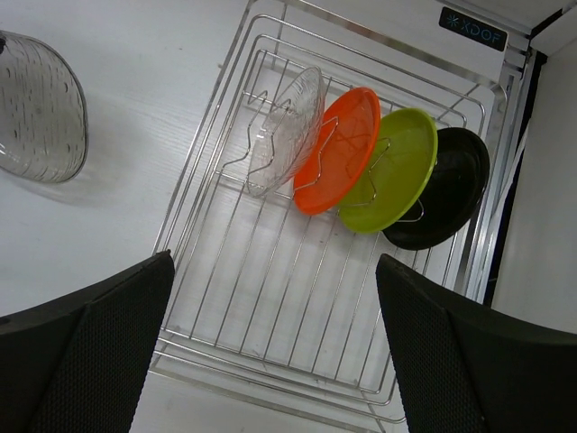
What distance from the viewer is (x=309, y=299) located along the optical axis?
1.466 feet

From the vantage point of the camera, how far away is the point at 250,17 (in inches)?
18.87

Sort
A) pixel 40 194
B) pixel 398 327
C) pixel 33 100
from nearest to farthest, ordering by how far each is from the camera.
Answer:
pixel 398 327
pixel 33 100
pixel 40 194

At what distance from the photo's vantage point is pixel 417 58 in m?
0.50

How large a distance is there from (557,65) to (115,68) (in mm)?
656

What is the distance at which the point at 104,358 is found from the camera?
0.305 ft

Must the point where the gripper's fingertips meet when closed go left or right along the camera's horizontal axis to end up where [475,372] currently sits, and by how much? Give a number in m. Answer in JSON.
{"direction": "right", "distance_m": 0.044}

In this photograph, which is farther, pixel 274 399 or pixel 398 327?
pixel 274 399

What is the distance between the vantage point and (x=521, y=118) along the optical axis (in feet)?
1.87

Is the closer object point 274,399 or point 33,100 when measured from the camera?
point 33,100

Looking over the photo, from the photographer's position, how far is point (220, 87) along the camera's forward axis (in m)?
0.46

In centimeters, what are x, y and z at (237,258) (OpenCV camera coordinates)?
(-6.4, 4.6, 44.4)

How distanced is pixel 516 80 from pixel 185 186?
0.53 meters

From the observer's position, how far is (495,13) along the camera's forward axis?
0.54 m

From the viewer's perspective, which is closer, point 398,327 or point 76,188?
point 398,327

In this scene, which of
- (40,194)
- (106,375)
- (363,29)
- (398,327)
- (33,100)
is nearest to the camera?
(106,375)

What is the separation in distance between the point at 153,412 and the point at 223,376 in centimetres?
9.0

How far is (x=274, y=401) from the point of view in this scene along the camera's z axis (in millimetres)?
433

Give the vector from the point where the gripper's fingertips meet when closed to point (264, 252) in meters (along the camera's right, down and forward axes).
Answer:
(-0.024, 0.022, 0.300)

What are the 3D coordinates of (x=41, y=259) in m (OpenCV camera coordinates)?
(-0.292, 0.044, 0.413)

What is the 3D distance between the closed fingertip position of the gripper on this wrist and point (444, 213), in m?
0.28

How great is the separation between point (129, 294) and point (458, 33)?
1.948 feet

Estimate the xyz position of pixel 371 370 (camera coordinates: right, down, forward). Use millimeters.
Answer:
(107, 191, 451)

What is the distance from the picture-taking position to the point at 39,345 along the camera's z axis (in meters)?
0.07

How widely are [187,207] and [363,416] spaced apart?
34.7 centimetres

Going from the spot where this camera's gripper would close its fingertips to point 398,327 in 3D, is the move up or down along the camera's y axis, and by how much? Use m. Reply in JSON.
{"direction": "down", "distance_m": 0.019}

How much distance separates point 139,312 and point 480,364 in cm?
9.7
